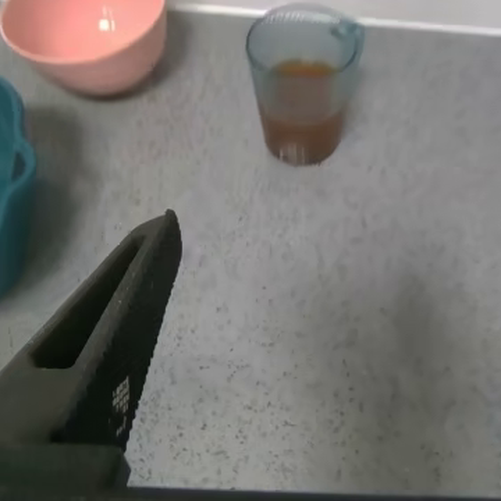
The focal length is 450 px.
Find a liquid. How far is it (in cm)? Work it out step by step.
Pixel: (301, 124)
Endpoints: (301, 61), (301, 164)
Span in the image = 164 - 61 = 103 px
True span: about 8.7 cm
Depth = focal length * true span / span in the image = 450 * 8.7 / 103 = 38.0 cm
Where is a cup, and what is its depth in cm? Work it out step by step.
Pixel: (304, 39)
Endpoints: (252, 75), (351, 93)
Span in the image = sqrt((351 - 252)^2 + (93 - 75)^2) = 101 px
True span: about 7.8 cm
Depth = focal length * true span / span in the image = 450 * 7.8 / 101 = 34.8 cm
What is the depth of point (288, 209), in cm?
39.8
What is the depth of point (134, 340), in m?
0.093
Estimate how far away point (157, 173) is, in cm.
41.4
